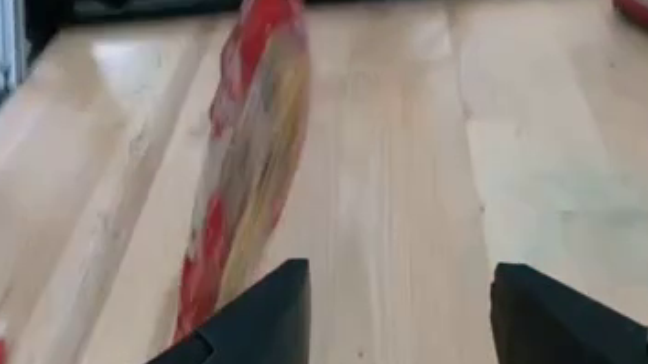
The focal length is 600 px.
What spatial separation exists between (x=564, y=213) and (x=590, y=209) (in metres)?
0.02

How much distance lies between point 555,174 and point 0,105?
0.49 m

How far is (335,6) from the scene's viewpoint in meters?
0.62

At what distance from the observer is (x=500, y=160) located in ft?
1.35

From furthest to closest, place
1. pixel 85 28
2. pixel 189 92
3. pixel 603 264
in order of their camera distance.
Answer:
pixel 85 28 → pixel 189 92 → pixel 603 264

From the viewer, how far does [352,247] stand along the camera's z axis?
14.68 inches

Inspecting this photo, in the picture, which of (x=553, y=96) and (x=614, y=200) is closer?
(x=614, y=200)

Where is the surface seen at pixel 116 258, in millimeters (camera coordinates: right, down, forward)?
(-137, 51, 395)

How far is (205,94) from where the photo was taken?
20.74 inches

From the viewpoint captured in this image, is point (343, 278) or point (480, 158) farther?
point (480, 158)

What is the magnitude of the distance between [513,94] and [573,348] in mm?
420

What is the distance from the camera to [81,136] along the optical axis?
0.51 metres

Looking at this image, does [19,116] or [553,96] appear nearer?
[553,96]

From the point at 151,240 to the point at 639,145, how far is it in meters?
0.34

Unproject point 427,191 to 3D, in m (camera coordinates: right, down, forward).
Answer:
(0.070, 0.006, 0.400)

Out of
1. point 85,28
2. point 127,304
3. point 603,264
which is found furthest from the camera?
point 85,28

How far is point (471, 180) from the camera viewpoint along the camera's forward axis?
402mm

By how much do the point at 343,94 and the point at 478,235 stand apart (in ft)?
0.62

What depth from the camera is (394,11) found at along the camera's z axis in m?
0.59

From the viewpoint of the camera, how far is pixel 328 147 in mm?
450

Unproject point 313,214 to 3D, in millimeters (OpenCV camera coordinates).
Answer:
(-6, 22, 399)

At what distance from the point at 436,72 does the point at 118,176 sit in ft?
0.90

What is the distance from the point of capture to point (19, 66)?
590 millimetres
